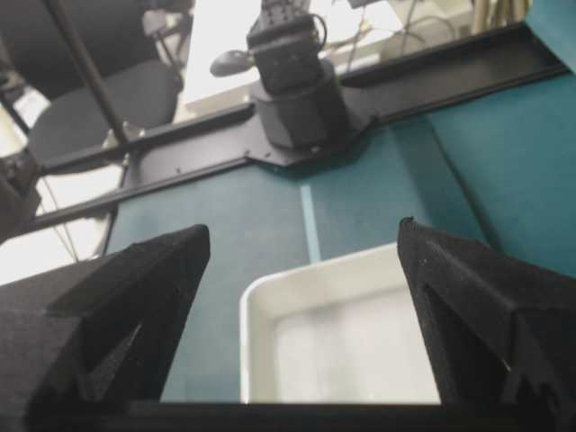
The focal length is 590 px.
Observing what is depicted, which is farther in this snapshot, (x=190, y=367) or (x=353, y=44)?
(x=353, y=44)

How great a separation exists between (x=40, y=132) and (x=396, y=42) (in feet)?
3.730

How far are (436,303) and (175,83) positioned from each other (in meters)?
1.745

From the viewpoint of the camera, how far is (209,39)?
4.631ft

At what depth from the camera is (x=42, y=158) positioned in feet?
5.310

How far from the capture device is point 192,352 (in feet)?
1.987

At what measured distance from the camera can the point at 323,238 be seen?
0.683m

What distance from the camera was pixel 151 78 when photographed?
1.813m

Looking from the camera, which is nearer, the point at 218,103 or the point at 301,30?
the point at 301,30

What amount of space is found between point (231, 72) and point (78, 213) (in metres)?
0.500

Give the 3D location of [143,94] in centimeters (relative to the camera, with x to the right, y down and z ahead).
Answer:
(-41.9, -38.5, 174.1)

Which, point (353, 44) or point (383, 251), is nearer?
point (383, 251)

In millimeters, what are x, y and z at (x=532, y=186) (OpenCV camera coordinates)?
(276, -42, 652)

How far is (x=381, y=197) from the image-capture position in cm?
70.9

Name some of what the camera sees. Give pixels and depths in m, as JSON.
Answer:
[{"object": "case", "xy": [342, 334], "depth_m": 0.565}]

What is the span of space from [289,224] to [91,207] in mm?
329

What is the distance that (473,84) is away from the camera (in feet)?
2.773

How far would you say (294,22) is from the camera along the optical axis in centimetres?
76.3
